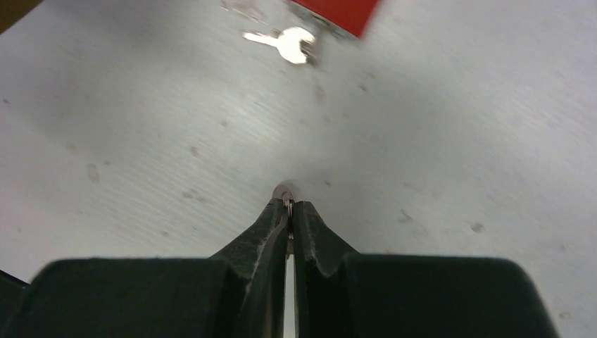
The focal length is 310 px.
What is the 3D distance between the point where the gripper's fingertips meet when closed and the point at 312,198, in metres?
0.02

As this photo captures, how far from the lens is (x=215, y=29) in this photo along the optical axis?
137 millimetres

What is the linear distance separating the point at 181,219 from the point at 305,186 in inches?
2.95

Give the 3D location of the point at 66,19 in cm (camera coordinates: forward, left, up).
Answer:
(14.3, 10.9, 7.1)

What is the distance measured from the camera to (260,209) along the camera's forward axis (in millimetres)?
168

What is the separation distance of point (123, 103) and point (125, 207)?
61 mm

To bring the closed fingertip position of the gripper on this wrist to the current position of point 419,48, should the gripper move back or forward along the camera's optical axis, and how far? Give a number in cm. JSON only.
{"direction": "back", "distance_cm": 1.9}

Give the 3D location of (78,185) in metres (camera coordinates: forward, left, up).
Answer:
(0.175, 0.126, -0.010)

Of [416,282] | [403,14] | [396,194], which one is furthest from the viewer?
[396,194]

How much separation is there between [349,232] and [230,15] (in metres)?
0.12

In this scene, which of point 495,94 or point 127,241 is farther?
point 127,241

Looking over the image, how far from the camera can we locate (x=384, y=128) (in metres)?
0.14

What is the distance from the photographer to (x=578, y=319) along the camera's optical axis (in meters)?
0.17

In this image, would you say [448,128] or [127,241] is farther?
[127,241]

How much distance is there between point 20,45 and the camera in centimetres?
15.0

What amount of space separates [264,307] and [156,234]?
135mm

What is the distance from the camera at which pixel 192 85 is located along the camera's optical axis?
0.15 metres

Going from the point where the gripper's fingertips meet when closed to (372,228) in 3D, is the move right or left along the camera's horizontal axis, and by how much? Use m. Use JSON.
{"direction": "right", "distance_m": 0.044}

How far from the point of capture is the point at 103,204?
0.18 meters

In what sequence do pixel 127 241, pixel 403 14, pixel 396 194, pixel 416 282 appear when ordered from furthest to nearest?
1. pixel 127 241
2. pixel 396 194
3. pixel 403 14
4. pixel 416 282

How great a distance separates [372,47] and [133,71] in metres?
0.11

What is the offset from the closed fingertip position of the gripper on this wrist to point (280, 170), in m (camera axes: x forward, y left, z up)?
(0.009, 0.005, 0.017)

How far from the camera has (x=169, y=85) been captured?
14.9cm

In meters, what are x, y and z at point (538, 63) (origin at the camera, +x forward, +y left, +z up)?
(0.128, -0.102, 0.045)

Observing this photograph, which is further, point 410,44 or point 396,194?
point 396,194

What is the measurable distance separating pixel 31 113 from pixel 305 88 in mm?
149

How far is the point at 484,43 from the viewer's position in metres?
0.13
